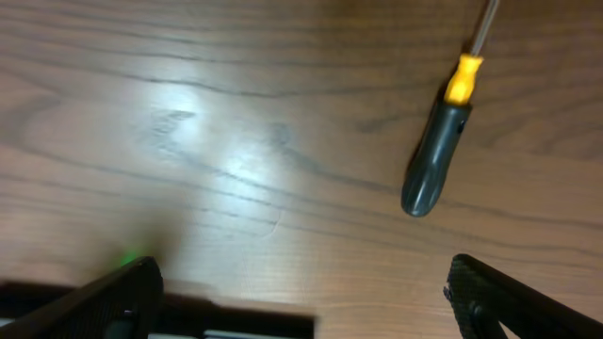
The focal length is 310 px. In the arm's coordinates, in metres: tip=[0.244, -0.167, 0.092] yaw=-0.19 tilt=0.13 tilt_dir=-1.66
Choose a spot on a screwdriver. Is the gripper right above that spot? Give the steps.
Screwdriver: at (428, 169)
Where the gripper would land: (297, 134)
Offset right in the picture: about 0.075 m
Offset up in the picture: about -0.013 m
Picture right, in the arm's axes = (cos(yaw), sin(yaw)) = (cos(-0.19), sin(-0.19)) = (0.982, -0.189)
Picture up, in the arm's axes = (-sin(yaw), cos(yaw)) = (0.189, 0.982)
Move = offset right * picture right + offset up * picture up = 0.075 * (0.982, -0.189) + (-0.013) * (0.189, 0.982) = (0.071, -0.027) m
Goal = tip + move = (0.244, -0.167) + (0.071, -0.027) = (0.315, -0.194) m
Distance to move = sqrt(0.071^2 + (-0.027)^2) = 0.076 m
Lined up (within 0.02 m)? 0.076 >= 0.02, so no
